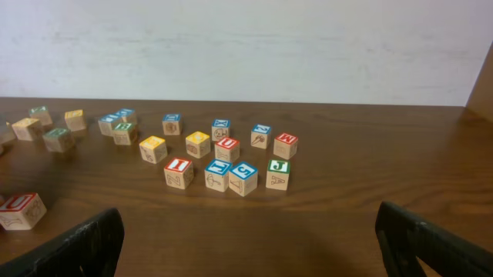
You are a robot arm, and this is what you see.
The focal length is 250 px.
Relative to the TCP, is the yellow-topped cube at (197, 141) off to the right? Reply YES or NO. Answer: NO
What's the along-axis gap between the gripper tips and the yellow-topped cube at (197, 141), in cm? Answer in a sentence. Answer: The yellow-topped cube at (197, 141) is 28.8cm ahead.
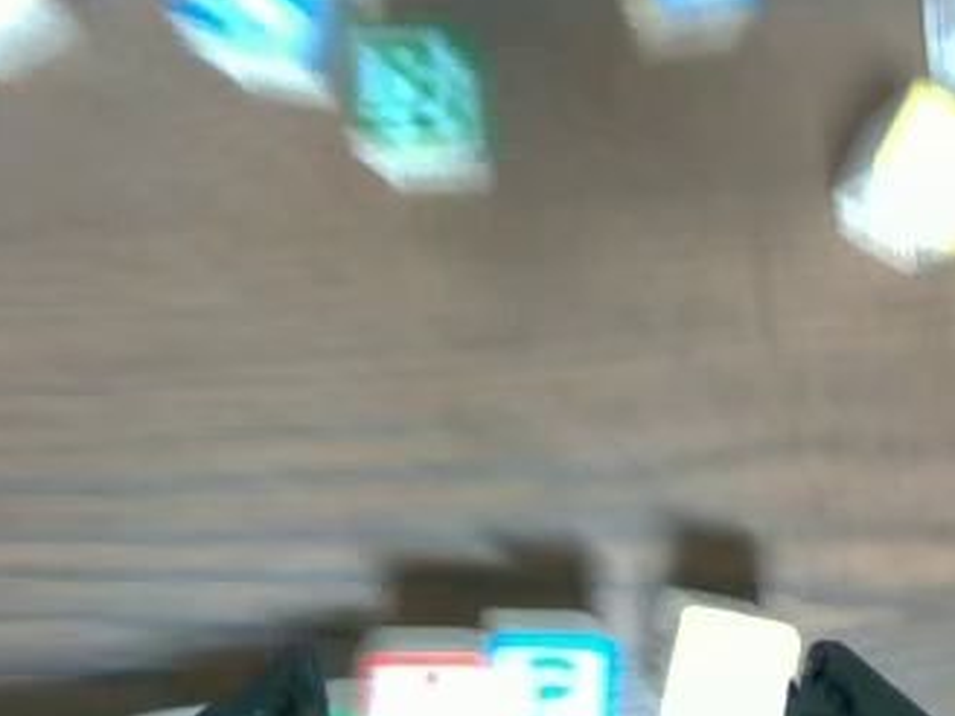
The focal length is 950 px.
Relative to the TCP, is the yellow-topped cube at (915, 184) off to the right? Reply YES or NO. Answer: YES
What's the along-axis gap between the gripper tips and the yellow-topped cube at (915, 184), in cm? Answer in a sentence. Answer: The yellow-topped cube at (915, 184) is 18.2cm ahead.
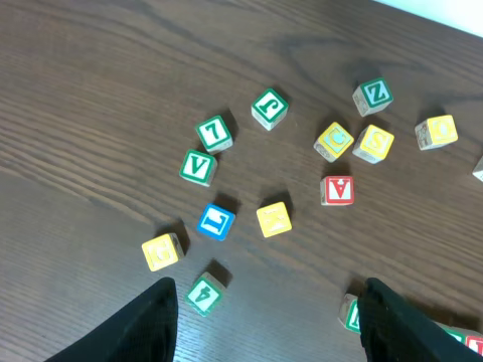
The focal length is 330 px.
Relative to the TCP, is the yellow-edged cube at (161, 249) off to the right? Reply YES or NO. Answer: NO
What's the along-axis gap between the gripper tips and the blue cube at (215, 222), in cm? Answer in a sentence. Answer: The blue cube at (215, 222) is 21.4cm ahead.
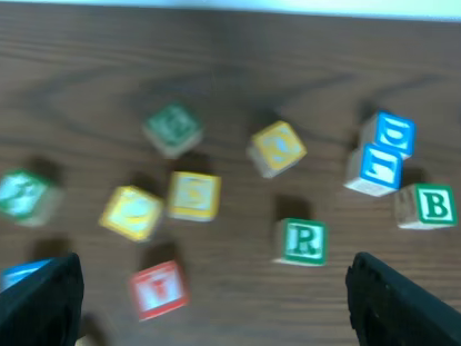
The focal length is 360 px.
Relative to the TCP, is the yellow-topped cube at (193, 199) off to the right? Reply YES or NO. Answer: NO
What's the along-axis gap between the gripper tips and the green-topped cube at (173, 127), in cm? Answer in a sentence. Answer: The green-topped cube at (173, 127) is 18.1cm ahead.
